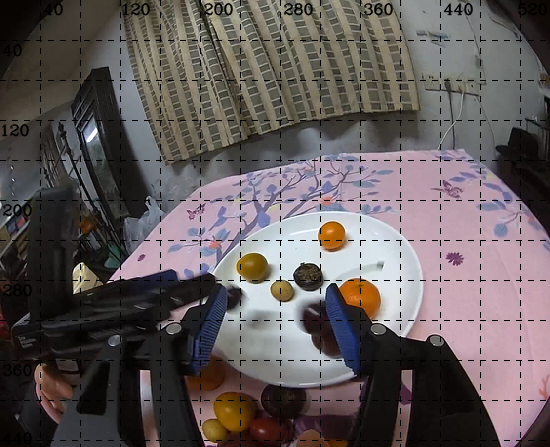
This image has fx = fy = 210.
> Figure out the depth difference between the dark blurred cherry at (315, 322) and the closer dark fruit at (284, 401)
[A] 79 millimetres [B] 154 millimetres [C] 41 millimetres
C
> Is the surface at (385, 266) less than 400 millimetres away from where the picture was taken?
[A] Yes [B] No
A
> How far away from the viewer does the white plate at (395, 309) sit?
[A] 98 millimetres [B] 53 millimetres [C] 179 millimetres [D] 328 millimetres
C
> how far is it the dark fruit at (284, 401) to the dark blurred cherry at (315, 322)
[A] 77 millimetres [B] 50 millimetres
A
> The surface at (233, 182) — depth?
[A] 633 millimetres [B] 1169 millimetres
A
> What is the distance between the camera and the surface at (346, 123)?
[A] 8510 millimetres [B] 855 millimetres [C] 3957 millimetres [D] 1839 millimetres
B
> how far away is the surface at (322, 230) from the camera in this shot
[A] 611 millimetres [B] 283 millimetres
B
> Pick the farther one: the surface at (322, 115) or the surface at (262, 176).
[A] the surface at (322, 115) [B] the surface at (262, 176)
A
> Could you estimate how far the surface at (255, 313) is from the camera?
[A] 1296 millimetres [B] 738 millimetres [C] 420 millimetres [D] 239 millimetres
D
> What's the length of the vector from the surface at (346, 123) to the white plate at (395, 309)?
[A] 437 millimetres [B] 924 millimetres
B
